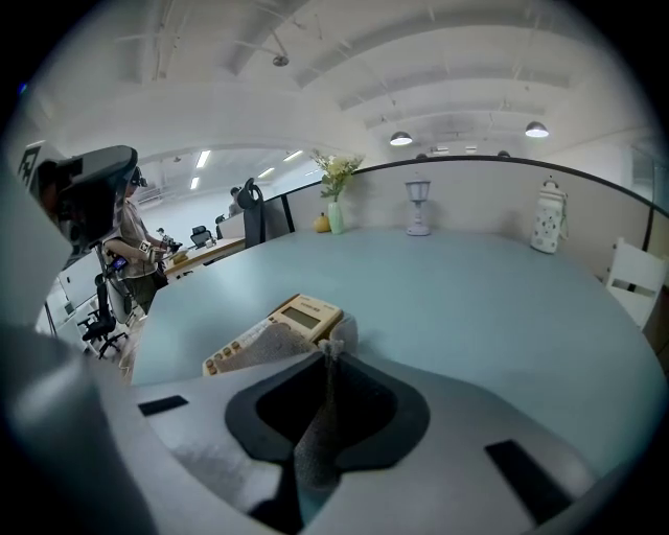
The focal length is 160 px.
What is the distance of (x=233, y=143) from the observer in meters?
1.715

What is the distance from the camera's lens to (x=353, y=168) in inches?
19.96

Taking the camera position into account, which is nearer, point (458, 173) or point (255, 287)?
point (255, 287)

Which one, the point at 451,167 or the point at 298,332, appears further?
the point at 451,167

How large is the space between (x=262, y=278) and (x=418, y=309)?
31.4 centimetres

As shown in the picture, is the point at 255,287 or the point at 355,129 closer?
the point at 255,287

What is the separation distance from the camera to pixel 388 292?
0.217m

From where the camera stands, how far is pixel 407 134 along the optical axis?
8.771ft

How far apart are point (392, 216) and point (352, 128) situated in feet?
16.022

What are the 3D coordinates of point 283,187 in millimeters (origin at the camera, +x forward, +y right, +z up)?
(5152, -1852, 3047)

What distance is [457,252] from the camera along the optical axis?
299mm

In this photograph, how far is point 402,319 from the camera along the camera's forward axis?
0.165 m

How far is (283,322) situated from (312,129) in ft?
13.047

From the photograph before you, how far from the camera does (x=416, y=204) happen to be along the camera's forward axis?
0.424 m

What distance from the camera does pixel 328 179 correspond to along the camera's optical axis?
0.546 m

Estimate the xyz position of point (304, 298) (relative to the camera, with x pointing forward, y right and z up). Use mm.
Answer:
(201, -40, -35)

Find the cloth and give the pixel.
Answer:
[310,443]

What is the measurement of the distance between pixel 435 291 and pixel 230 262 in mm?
646
